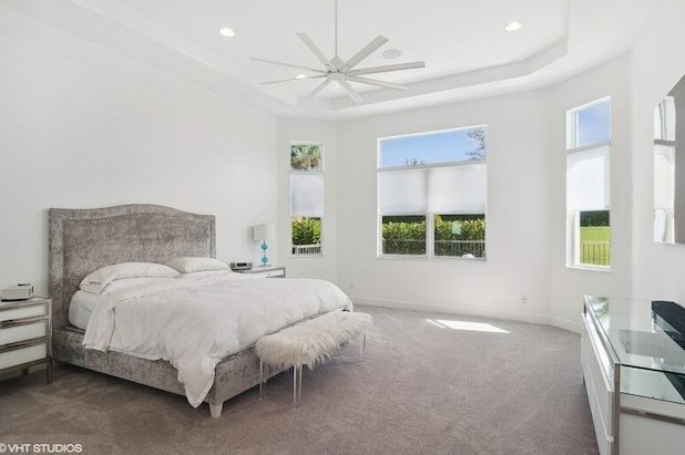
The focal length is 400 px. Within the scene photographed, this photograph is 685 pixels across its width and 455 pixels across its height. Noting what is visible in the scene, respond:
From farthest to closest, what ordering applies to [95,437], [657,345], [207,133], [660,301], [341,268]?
[341,268] → [207,133] → [660,301] → [95,437] → [657,345]

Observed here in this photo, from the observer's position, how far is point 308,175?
6.86m

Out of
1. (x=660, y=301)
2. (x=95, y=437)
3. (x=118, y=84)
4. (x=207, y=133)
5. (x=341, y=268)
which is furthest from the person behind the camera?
(x=341, y=268)

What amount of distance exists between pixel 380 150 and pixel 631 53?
3496 mm

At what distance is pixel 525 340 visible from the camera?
15.0 feet

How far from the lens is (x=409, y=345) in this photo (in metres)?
4.33

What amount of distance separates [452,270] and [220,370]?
4188 mm

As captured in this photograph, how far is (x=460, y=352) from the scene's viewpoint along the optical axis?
4114mm

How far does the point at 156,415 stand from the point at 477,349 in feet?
10.1

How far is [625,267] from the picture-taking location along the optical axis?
439cm

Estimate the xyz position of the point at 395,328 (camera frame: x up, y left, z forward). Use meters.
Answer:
(-1.29, -0.67, 5.10)

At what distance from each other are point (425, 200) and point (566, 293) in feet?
7.67

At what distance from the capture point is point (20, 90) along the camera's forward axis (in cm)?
353

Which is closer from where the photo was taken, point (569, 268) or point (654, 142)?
point (654, 142)

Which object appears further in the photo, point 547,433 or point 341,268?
point 341,268

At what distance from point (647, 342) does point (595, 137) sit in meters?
3.45

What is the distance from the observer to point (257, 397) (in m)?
3.02

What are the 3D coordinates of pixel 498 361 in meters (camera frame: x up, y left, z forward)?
(-1.29, -1.49, 3.85)

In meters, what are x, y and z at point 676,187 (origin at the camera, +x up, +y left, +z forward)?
(0.26, -2.17, 2.60)

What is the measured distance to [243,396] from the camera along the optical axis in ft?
9.95

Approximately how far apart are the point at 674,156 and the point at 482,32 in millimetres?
2347

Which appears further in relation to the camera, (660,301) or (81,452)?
(660,301)

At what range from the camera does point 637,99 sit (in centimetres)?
403
